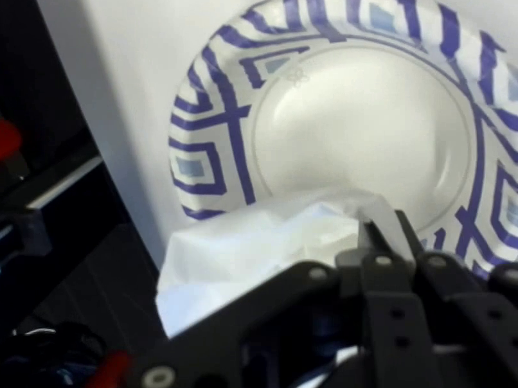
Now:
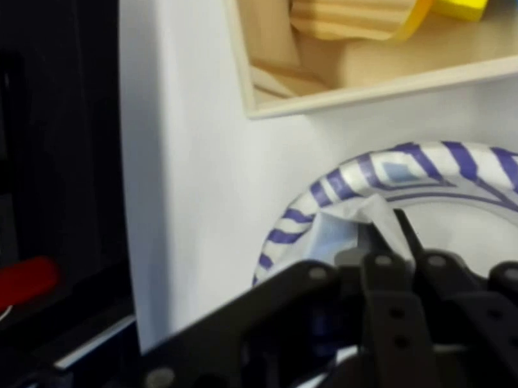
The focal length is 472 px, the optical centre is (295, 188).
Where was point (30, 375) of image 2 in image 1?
[1, 216]
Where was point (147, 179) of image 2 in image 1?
[65, 7]
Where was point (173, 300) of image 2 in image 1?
[132, 133]
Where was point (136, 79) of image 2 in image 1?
out of view
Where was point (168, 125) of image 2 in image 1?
out of view
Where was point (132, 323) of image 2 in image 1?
[101, 163]
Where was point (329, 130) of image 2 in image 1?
out of view
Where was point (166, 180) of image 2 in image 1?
[85, 4]
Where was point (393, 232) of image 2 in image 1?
moved
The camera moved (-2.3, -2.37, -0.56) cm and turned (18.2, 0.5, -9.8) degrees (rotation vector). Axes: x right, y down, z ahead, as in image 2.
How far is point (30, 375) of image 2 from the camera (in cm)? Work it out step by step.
In image 1: (1, 216)
Lens distortion: small
Without the rotation = (1, 216) rotated by (-18.2, -0.5, 9.8) degrees = (-35, 318)
Parallax in x = -35 - 30 = -65 px
Pixels from centre = -35 - 295 = -330 px
Depth = (focal length * move right - pixels from centre * move ahead) / parallax = (472 * (-2.3) - (-330) * (-0.56)) / (-65) = (-1085.6 - 184.8) / (-65) = -1270.4 / (-65) = 19.5 cm
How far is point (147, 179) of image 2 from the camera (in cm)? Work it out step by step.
In image 1: (65, 7)
Lens distortion: small
Without the rotation = (65, 7) rotated by (-18.2, -0.5, 9.8) degrees = (97, 131)
Parallax in x = 97 - 147 = -50 px
Pixels from centre = 97 - 295 = -198 px
Depth = (focal length * move right - pixels from centre * move ahead) / parallax = (472 * (-2.3) - (-198) * (-0.56)) / (-50) = (-1085.6 - 110.88) / (-50) = -1196.48 / (-50) = 23.9 cm
